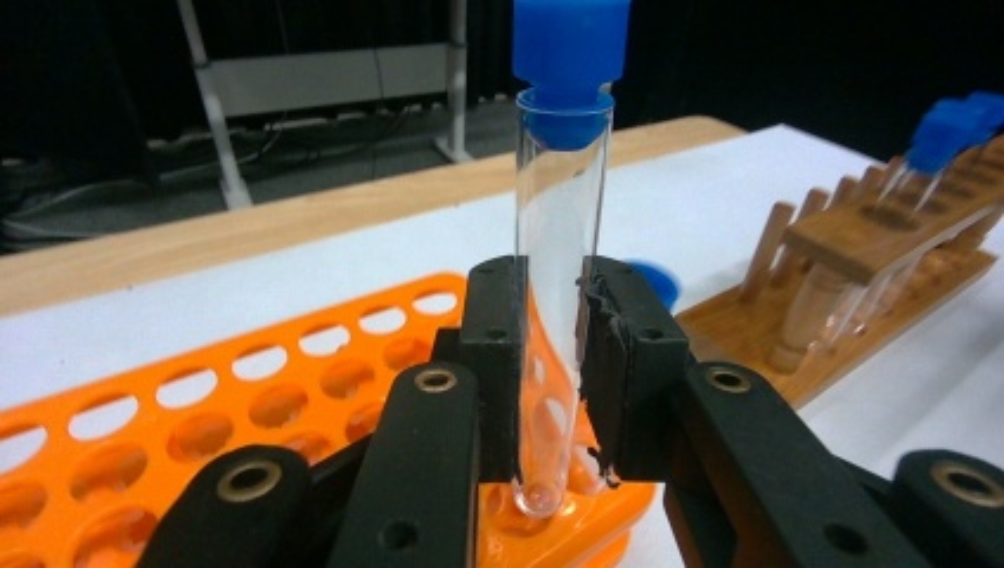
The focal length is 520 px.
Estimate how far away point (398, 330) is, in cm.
19.2
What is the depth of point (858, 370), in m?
0.26
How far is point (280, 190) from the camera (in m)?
1.64
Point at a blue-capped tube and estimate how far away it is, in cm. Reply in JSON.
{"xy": [569, 36], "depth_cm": 5.5}
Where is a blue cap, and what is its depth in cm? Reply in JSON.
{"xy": [945, 136], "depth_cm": 18.9}
